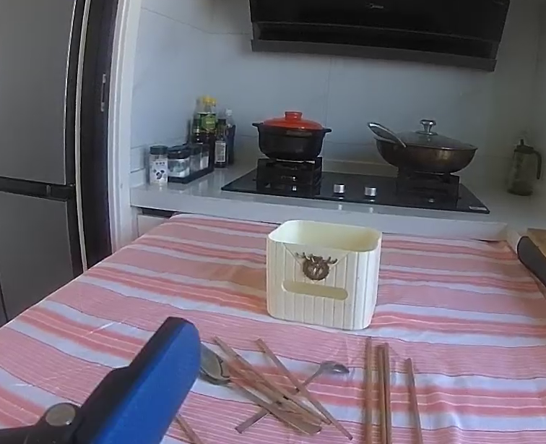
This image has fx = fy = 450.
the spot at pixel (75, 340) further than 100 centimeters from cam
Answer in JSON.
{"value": false}
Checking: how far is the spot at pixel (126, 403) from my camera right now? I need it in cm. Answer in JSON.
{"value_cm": 8.8}
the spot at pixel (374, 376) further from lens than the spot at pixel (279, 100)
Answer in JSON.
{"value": false}
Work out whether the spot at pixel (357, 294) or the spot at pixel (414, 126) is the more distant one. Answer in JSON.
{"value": "spot at pixel (414, 126)"}
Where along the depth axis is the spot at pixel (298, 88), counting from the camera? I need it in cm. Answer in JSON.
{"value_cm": 161.8}
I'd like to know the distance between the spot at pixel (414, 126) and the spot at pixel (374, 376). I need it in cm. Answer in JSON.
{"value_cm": 123.0}
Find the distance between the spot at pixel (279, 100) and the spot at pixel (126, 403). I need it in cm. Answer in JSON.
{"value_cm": 163.4}
